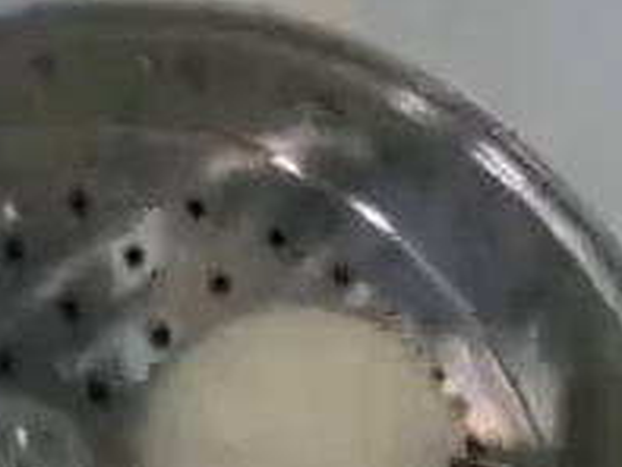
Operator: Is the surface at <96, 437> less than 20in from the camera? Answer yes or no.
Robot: Yes.
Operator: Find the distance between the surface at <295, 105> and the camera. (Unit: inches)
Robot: 11.0
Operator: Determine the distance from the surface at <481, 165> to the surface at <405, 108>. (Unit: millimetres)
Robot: 26
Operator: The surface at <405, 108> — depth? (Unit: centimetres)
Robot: 26.5
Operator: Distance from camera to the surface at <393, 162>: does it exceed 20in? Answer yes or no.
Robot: No.
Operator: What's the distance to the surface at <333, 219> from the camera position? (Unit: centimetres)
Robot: 32.3
